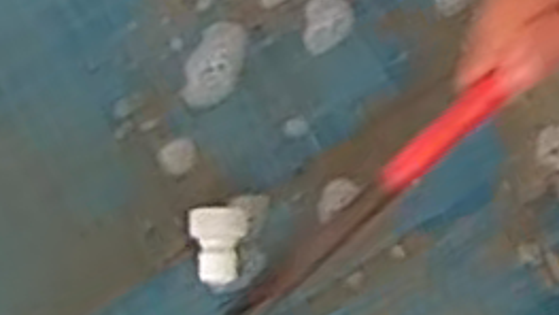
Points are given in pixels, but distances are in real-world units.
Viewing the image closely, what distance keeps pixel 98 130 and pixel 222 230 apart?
77 mm

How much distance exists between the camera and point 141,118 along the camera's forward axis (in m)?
0.572

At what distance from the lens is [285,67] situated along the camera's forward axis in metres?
0.575

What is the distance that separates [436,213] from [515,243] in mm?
35

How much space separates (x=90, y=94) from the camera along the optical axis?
0.579 meters

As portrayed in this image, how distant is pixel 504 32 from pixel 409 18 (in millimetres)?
120

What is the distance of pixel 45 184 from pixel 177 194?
56mm

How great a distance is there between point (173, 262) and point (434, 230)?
11.0 centimetres

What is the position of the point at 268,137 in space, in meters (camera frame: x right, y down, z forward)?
(-0.004, -0.009, 0.567)

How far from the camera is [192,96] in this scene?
0.574 m

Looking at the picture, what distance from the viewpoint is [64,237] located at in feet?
1.836

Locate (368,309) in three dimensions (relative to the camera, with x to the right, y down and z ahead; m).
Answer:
(0.037, 0.062, 0.540)

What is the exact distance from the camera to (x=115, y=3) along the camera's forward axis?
58.9 cm

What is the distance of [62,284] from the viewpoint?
555mm

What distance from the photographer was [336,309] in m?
0.541

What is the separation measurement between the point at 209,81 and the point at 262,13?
39 millimetres

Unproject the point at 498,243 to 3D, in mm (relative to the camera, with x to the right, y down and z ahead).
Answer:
(91, 36, 543)

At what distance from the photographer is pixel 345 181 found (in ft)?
1.827
